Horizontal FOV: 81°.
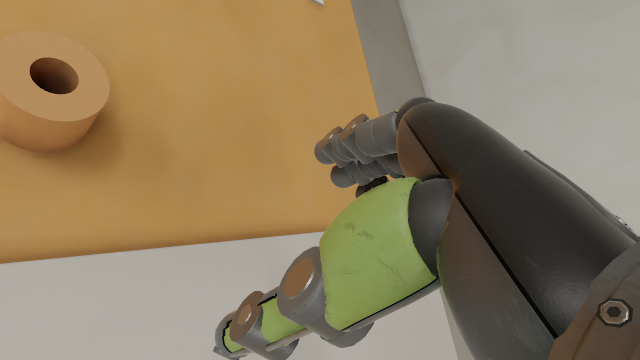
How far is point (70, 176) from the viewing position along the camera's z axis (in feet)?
0.98

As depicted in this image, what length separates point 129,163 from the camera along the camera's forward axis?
0.33 m

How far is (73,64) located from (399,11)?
2.87 metres

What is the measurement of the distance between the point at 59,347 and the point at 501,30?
2.61m

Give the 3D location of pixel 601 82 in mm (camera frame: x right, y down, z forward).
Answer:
(1445, -501, 1917)

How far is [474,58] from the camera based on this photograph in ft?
7.85

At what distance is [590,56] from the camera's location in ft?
6.41

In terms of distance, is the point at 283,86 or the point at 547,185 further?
the point at 283,86

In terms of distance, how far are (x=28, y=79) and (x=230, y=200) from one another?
197mm

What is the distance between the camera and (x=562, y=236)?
0.208 feet

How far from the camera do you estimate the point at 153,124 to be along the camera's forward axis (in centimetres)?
36.1

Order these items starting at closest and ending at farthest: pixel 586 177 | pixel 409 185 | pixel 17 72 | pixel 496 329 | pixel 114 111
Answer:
pixel 496 329 → pixel 409 185 → pixel 17 72 → pixel 114 111 → pixel 586 177

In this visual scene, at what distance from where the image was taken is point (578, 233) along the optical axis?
0.06 m

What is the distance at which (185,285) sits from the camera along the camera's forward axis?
1.046ft

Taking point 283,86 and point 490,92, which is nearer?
point 283,86

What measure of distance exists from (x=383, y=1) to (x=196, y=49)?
8.346 feet

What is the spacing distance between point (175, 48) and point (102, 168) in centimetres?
16.2

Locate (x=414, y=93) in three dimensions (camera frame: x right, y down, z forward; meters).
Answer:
(0.637, -0.583, 2.516)

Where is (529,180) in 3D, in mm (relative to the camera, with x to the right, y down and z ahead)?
(43, 0, 76)

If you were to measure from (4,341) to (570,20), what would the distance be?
2.56 metres

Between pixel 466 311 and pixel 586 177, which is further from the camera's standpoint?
pixel 586 177

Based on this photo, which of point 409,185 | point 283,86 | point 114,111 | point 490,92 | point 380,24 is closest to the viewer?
point 409,185

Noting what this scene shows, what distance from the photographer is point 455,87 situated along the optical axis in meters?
2.48
